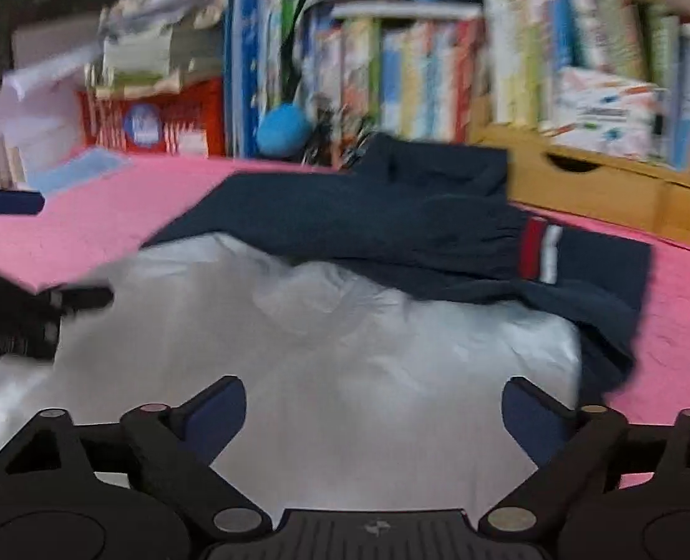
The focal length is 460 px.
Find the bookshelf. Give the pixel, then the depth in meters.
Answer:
(596, 183), 0.486 meters

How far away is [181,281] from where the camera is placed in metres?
0.321

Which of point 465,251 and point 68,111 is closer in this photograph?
point 465,251

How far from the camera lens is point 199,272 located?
1.095 feet

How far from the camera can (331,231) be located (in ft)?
1.383

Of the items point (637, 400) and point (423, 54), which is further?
point (423, 54)

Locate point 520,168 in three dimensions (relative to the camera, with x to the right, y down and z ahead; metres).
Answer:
(0.209, -0.134, 0.524)

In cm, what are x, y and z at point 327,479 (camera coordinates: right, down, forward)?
(-1.0, 10.4, 23.0)

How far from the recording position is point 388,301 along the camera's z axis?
0.363 metres

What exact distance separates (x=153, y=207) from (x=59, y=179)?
27.2cm

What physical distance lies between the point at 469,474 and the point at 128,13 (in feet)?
2.478

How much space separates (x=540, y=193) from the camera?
522mm

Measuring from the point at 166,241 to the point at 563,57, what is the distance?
1.681 feet

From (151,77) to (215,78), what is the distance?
97 mm

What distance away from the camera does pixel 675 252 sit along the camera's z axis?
441 millimetres

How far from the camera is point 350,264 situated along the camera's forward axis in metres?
0.378

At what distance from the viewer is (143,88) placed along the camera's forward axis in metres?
0.597

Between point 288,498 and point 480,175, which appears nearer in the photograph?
point 288,498
